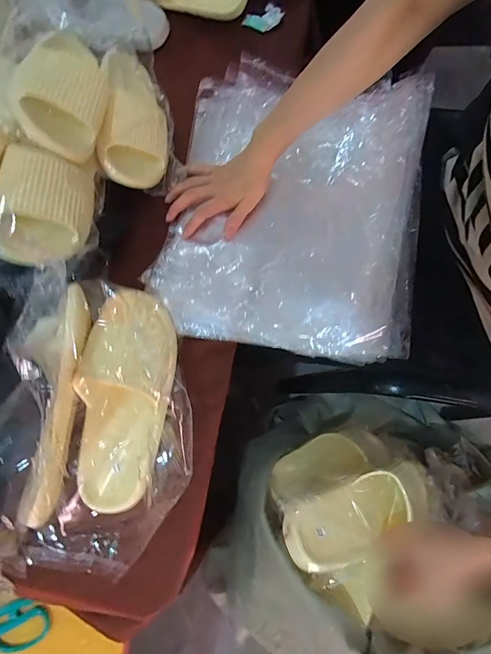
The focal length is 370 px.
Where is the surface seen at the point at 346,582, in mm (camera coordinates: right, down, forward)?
(117, 297, 434)

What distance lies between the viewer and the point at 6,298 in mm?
427

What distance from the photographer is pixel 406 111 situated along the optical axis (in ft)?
1.531

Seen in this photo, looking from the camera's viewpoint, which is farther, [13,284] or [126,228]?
[126,228]

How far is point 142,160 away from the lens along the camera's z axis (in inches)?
20.78

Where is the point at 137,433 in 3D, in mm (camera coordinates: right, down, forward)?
(-137, 136, 474)

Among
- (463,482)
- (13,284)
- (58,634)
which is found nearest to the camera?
(13,284)

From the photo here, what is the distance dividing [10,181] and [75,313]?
159mm

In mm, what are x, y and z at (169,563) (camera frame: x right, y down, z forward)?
(-93, 288, 455)

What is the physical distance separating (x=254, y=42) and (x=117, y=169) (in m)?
0.387

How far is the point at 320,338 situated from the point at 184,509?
28.1cm

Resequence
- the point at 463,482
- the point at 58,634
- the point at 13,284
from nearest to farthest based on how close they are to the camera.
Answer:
the point at 13,284 < the point at 58,634 < the point at 463,482

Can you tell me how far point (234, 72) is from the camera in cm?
51.6

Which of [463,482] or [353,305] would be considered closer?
[353,305]

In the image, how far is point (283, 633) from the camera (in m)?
0.456

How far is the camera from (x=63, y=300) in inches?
17.15

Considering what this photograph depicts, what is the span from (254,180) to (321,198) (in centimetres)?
9.9

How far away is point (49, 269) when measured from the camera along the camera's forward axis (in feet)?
1.393

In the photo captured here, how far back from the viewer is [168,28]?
2.106ft

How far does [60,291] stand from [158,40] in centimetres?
49.9

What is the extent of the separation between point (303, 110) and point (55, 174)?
12.11 inches

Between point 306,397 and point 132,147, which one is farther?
point 306,397

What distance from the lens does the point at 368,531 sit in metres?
0.471
